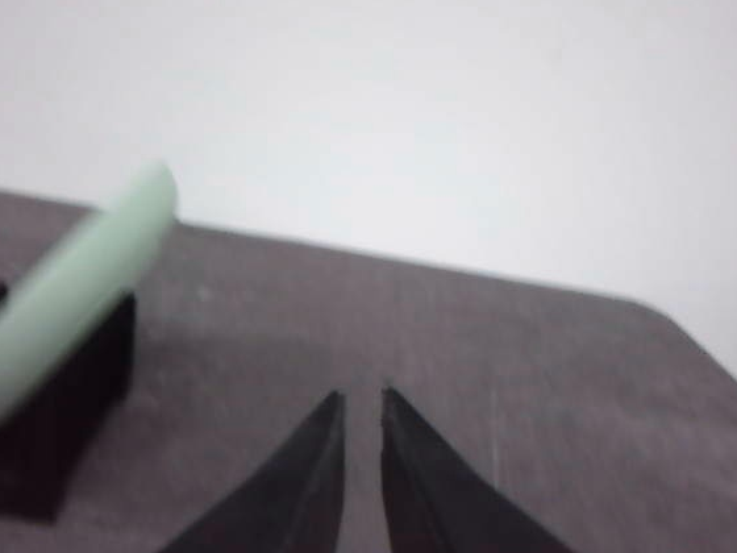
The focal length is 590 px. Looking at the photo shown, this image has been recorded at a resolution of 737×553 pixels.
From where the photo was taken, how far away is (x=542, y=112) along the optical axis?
691 mm

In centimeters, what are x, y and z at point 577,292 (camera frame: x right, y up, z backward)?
(27.1, -2.1, -77.9)

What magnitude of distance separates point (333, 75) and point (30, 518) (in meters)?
0.528

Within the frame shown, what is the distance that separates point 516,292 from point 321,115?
1.044 feet

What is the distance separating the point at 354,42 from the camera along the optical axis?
661 millimetres

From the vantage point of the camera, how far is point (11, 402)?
0.815 feet

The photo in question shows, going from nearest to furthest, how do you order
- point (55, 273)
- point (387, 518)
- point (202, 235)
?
1. point (387, 518)
2. point (55, 273)
3. point (202, 235)

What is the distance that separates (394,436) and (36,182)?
2.442 feet

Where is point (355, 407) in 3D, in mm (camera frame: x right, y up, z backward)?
(-9, -99, -450)

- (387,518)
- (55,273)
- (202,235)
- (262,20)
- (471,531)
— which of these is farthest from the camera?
(202,235)

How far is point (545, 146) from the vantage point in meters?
0.705

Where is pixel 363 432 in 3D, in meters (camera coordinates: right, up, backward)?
(-0.003, -0.111, -0.424)

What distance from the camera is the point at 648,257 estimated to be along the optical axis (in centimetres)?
75.9

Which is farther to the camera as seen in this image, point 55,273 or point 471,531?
point 55,273

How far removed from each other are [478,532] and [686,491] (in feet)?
1.448

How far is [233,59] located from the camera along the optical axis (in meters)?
0.665

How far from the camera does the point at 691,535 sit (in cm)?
39.5

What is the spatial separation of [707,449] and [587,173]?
0.346 m

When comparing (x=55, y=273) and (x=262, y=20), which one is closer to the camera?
(x=55, y=273)

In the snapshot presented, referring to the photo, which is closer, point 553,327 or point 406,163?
point 553,327

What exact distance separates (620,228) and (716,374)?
20.2cm

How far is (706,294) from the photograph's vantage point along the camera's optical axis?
782mm

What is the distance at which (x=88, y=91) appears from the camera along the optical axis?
0.677 metres
